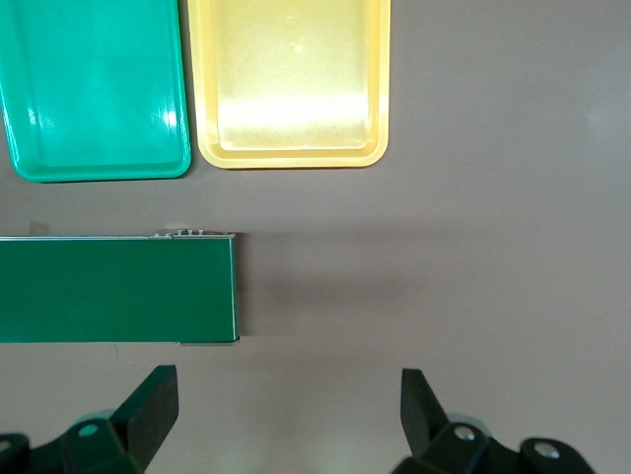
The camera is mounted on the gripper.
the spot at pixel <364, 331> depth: 61 cm.
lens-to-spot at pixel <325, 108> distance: 55 cm.
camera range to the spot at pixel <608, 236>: 59 cm.
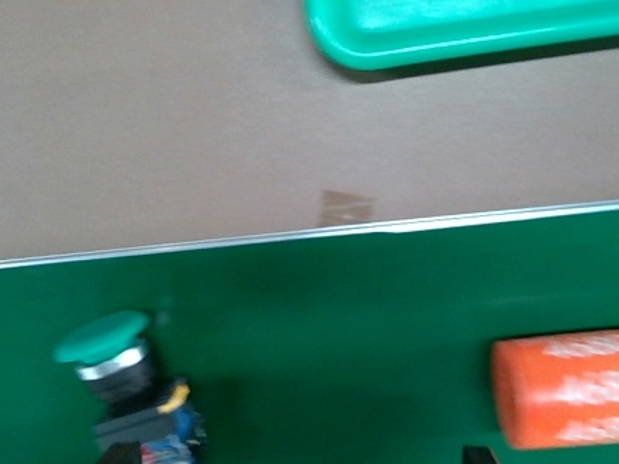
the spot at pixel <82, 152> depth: 32 cm.
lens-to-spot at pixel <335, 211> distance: 31 cm.
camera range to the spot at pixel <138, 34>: 31 cm.
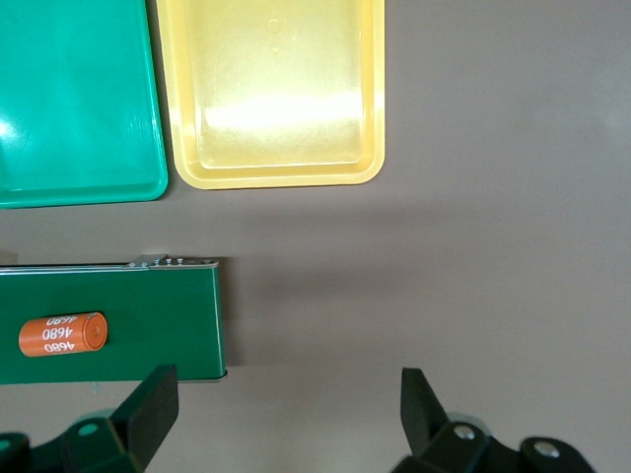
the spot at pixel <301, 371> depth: 57 cm.
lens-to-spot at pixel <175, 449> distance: 60 cm.
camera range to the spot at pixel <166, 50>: 45 cm.
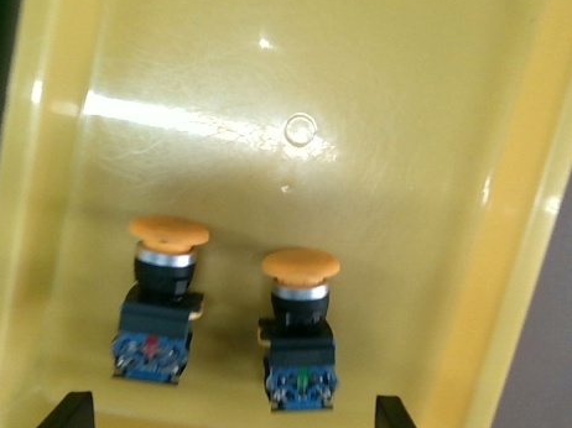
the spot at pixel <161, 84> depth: 24 cm.
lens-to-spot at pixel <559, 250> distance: 28 cm.
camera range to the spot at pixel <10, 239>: 21 cm.
